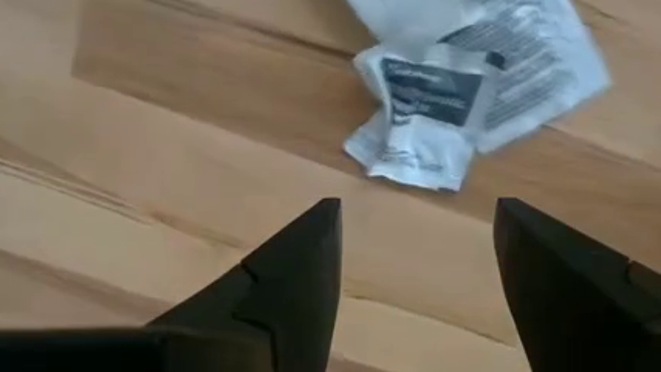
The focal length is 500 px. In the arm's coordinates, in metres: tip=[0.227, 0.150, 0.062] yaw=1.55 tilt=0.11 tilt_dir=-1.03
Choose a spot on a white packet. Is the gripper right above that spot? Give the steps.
White packet: pixel (432, 84)
Going straight down, the gripper lands at: (427, 108)
Gap right in the image ~ 0.002 m
Gap up in the image ~ 0.009 m
Image right, in the arm's axes = (cos(yaw), sin(yaw)) = (cos(1.55), sin(1.55)) = (0.021, 1.000)
Image up, in the arm's axes = (-sin(yaw), cos(yaw)) = (-1.000, 0.021)
Move = gap right * image right + gap up * image up = 0.002 * (0.021, 1.000) + 0.009 * (-1.000, 0.021) = (-0.009, 0.002) m
Target = tip + move = (0.227, 0.150) + (-0.009, 0.002) = (0.218, 0.152) m
Distance to move = sqrt((-0.009)**2 + 0.002**2) = 0.009 m
Lined up (within 0.02 m)? 0.009 < 0.02, so yes
